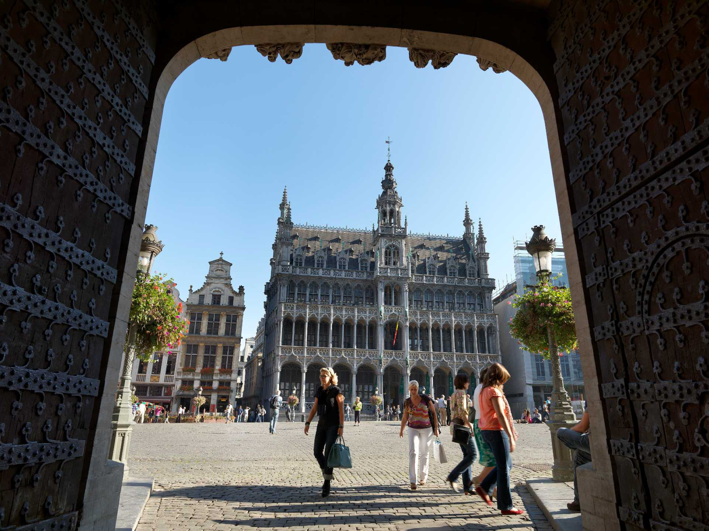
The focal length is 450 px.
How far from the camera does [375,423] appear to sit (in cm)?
3041

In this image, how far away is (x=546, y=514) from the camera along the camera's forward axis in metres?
5.07

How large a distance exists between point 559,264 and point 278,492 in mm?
42069

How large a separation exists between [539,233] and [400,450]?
7955 mm

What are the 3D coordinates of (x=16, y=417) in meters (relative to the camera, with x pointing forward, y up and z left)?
(2.71, -0.93, 2.06)

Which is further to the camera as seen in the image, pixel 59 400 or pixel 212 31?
pixel 212 31

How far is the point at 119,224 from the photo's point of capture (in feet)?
12.7

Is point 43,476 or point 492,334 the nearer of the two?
point 43,476

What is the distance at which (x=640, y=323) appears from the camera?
3.32 metres

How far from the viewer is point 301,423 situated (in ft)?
106

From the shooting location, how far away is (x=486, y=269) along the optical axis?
4838cm

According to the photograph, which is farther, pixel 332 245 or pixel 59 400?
pixel 332 245

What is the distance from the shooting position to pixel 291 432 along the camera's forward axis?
22359 mm

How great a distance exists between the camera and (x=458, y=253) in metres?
51.5

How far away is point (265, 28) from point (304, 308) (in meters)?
37.9

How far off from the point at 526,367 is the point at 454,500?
4137cm

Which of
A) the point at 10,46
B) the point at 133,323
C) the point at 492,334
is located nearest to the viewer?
the point at 10,46

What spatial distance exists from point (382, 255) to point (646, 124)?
137 feet

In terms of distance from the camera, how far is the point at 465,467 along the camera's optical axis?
619 centimetres

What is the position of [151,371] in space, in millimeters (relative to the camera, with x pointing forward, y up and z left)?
(41906, -9977, 19058)

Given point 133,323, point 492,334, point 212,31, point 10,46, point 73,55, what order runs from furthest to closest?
point 492,334 → point 133,323 → point 212,31 → point 73,55 → point 10,46

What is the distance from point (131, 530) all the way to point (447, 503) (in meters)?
3.65

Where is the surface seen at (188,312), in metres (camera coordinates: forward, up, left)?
(44.06, -4.61, 16.37)
